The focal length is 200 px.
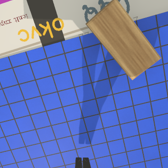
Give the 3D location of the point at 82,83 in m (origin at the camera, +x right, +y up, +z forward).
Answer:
(-0.001, 0.001, 0.149)

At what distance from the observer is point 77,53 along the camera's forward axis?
0.142 m

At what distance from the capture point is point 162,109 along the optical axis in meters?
0.159

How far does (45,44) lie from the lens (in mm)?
140

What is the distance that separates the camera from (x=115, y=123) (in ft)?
0.530

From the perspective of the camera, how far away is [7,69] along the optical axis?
14.3cm

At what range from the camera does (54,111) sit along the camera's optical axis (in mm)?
156

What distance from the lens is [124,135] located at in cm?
16.6

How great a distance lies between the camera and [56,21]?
13.6cm

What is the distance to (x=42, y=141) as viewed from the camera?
16.4cm
